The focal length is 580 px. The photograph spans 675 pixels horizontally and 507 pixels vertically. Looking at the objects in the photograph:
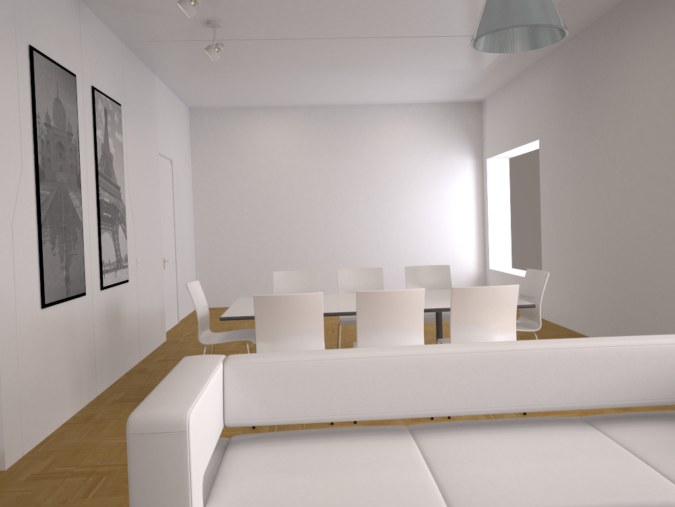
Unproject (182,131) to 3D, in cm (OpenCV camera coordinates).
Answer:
(-255, -181, 963)

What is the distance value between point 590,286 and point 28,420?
18.7ft

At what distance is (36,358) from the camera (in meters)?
3.88

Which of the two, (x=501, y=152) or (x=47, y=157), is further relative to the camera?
(x=501, y=152)

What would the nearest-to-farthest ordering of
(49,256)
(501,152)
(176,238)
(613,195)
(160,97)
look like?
(49,256), (613,195), (160,97), (176,238), (501,152)

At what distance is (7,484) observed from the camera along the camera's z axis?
10.7 ft

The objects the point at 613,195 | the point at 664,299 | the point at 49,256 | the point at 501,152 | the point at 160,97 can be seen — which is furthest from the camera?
the point at 501,152

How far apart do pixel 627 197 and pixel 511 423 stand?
13.7ft

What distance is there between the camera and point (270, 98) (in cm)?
959

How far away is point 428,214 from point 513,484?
876 cm

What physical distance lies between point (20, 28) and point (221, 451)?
3.14 metres

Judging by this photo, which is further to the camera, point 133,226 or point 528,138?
point 528,138

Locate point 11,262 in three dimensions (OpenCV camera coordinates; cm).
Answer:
(-201, 13, 360)

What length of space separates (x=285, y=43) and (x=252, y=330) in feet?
10.1

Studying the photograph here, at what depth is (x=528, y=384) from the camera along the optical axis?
7.74ft

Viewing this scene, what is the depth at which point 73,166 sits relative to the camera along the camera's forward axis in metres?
4.57

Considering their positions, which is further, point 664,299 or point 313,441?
point 664,299

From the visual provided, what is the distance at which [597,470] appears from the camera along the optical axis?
1.96m

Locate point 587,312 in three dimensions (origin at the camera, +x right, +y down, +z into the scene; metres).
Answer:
(2.89, 0.82, 6.74)

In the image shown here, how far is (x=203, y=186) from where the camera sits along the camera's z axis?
33.7ft

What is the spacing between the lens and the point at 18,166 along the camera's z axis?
12.2 feet

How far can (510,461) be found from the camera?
6.73ft

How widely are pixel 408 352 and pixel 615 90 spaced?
15.9ft
